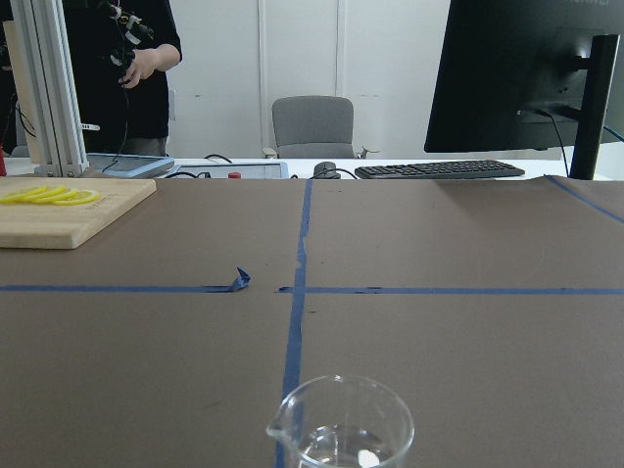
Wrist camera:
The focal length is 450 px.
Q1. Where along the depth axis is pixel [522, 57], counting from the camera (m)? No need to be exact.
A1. 0.78 m

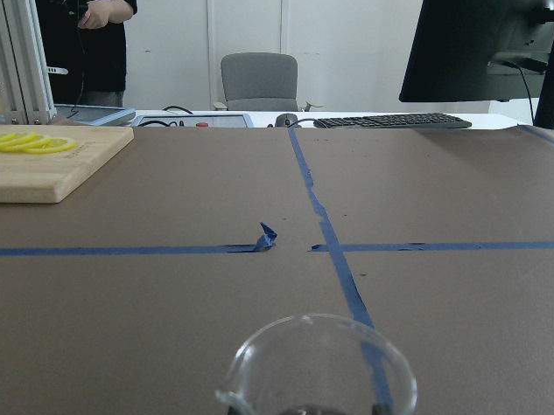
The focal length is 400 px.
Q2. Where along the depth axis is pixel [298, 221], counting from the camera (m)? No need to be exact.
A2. 0.35 m

